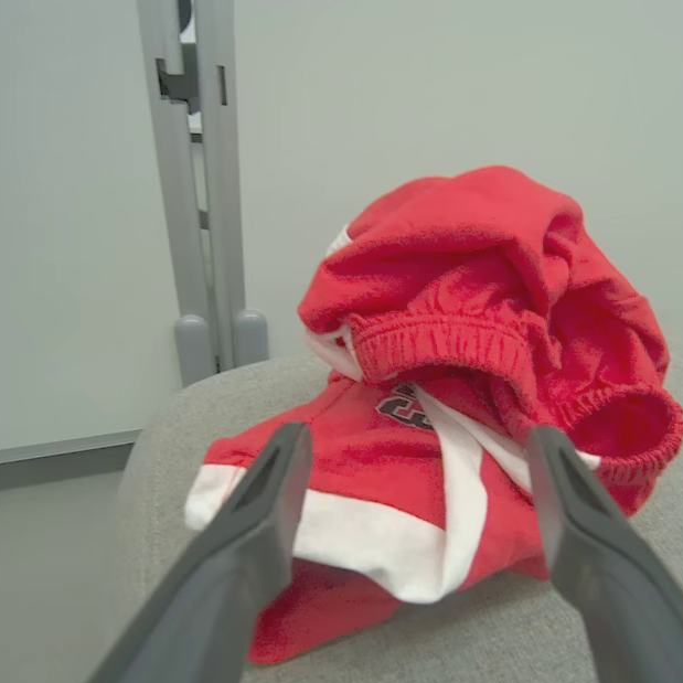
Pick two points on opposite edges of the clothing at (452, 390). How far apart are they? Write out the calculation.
Physical size ≈ 18.2 cm
Endpoints: (184, 517), (646, 299)
Apparent size = √((646 - 184)² + (517 - 299)²) = 511 px
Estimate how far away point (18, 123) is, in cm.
48.3
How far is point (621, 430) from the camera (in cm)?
19.3
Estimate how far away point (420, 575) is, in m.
0.165
